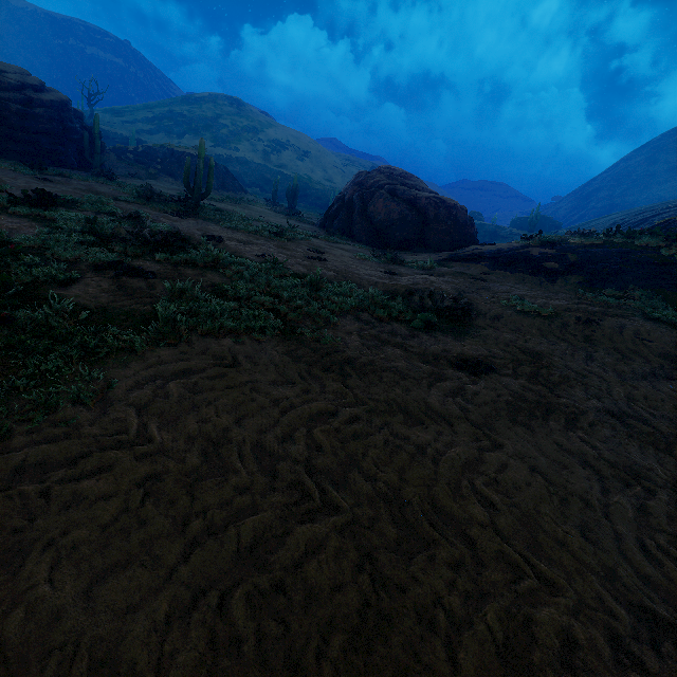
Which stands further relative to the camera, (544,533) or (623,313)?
(623,313)

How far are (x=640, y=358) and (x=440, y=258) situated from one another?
9241 mm

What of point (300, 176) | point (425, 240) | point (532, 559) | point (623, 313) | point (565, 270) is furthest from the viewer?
point (300, 176)

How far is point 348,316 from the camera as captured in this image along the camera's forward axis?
20.3 feet

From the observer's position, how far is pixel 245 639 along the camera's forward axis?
4.89 ft

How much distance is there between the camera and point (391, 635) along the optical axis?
1631 millimetres

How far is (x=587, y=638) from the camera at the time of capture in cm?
181

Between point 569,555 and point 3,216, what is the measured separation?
10847mm

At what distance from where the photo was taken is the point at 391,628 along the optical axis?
5.44 feet

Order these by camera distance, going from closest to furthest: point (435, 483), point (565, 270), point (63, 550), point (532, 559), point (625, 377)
point (63, 550), point (532, 559), point (435, 483), point (625, 377), point (565, 270)

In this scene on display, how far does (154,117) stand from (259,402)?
8310 cm

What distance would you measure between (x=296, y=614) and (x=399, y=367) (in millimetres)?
3289

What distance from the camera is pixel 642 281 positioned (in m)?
10.7

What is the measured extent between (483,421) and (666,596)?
1.80m

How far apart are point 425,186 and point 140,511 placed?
22680mm

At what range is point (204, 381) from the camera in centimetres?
322

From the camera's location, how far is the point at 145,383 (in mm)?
3035

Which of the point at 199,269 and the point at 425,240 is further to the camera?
the point at 425,240

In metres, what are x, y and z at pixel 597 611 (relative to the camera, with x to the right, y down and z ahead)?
(1.51, 1.59, 1.97)

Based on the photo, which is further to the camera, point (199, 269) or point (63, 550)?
point (199, 269)

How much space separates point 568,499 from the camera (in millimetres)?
2816

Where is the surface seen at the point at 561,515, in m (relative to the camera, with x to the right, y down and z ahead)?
(1.75, 1.39, 2.66)

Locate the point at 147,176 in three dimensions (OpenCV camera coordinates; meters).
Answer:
(-16.82, -14.30, 29.81)
